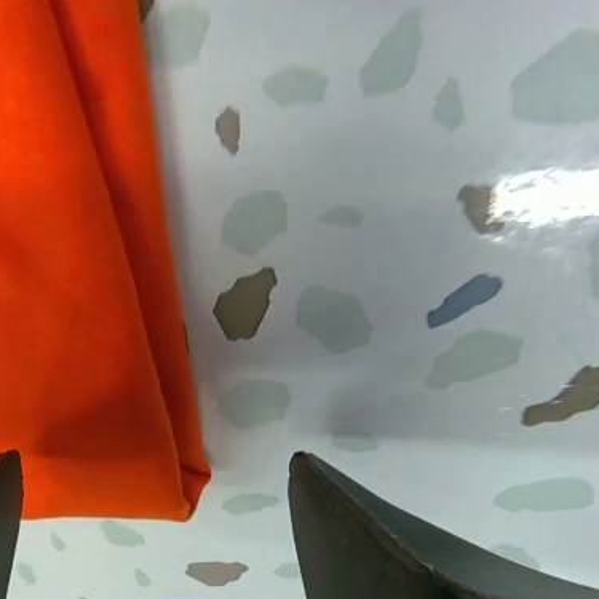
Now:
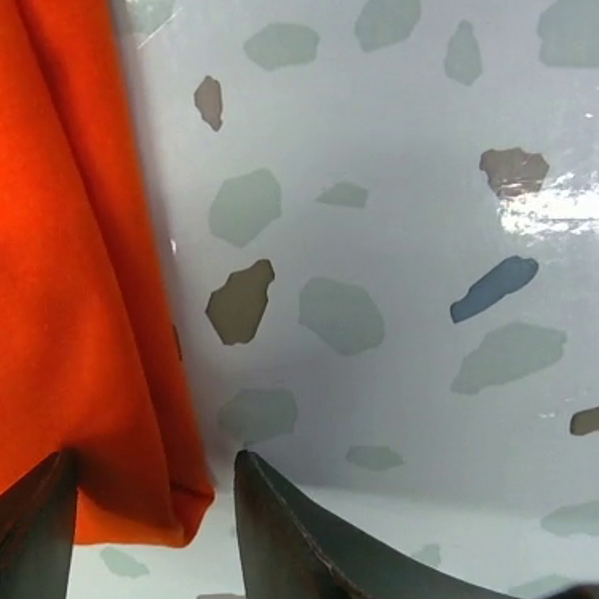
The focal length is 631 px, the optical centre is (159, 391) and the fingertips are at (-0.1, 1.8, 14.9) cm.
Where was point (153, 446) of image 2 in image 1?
[163, 430]
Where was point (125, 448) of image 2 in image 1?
[133, 431]
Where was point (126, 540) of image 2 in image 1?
[131, 515]
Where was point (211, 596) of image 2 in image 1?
[202, 564]
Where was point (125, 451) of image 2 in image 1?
[133, 433]
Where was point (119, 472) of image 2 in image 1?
[126, 452]
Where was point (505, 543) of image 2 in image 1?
[463, 517]
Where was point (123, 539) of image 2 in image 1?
[128, 513]
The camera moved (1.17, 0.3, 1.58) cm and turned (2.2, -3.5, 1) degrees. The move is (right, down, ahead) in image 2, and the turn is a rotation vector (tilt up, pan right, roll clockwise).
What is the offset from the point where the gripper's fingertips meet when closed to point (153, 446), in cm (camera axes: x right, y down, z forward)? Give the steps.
In image 1: (163, 430)
Lens distortion: small
With the camera's turn undone = (163, 430) rotated by (-2.2, 3.5, -1) degrees = (203, 454)
Disparity in x = 203 - 153 = 50 px
Pixels from centre = 203 - 159 = 44 px
Depth = (focal length × move right - pixels from centre × move ahead) / disparity = (631 × 1.17 - 44 × 1.58) / 50 = (738.27 - 69.52) / 50 = 668.75 / 50 = 13.4 cm
Right of the camera = (x - centre x) × depth / focal length = (153 - 159) × 13.4 / 631 = -0.1 cm
Down from the camera = (y - centre y) × depth / focal length = (446 - 391) × 13.4 / 631 = 1.2 cm
Offset = (right, down, depth) - fingertips = (-0.1, 1.2, 13.4) - (-0.1, 1.8, 14.9) = (0.0, -0.6, -1.5) cm
Between the fingers? maybe
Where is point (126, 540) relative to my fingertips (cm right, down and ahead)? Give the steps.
In image 1: (131, 515)
Lens distortion: small
With the camera's turn undone = (131, 515) rotated by (-2.2, 3.5, -1) degrees = (172, 540)
Disparity in x = 172 - 126 = 46 px
Pixels from centre = 172 - 159 = 13 px
Depth = (focal length × move right - pixels from centre × move ahead) / disparity = (631 × 1.17 - 13 × 1.58) / 46 = (738.27 - 20.54) / 46 = 717.73 / 46 = 15.6 cm
Right of the camera = (x - centre x) × depth / focal length = (126 - 159) × 15.6 / 631 = -0.8 cm
Down from the camera = (y - centre y) × depth / focal length = (540 - 391) × 15.6 / 631 = 3.7 cm
Offset = (right, down, depth) - fingertips = (-0.8, 3.7, 15.6) - (-0.1, 1.8, 14.9) = (-0.7, 1.9, 0.7) cm
Between the fingers? maybe
